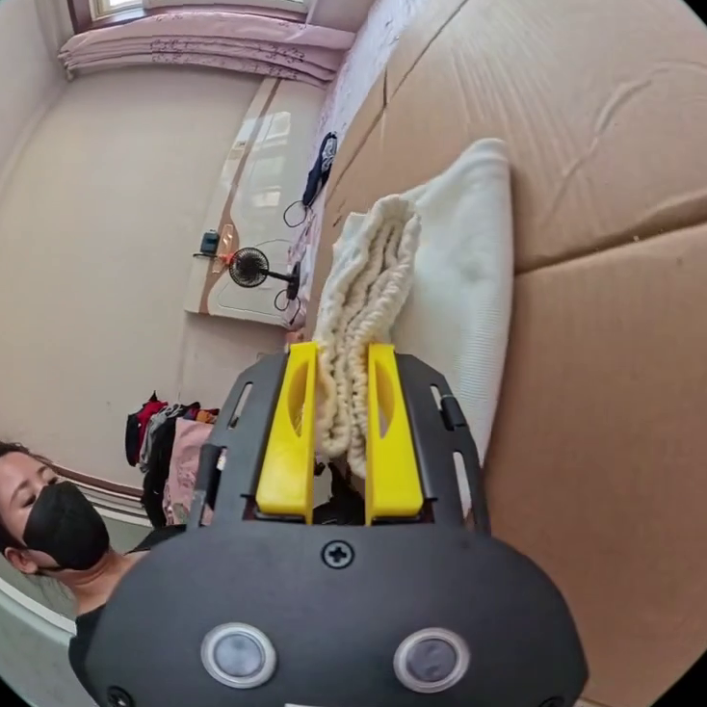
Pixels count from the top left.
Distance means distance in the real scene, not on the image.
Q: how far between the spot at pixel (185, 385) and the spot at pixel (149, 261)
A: 1.24 m
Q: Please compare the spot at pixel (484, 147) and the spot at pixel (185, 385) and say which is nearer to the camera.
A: the spot at pixel (484, 147)
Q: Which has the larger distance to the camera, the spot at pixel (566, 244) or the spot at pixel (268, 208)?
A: the spot at pixel (268, 208)
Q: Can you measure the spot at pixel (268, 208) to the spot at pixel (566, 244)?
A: 2.52 m
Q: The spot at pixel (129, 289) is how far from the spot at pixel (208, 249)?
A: 0.91 m
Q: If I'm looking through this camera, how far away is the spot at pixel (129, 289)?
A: 1.96 m
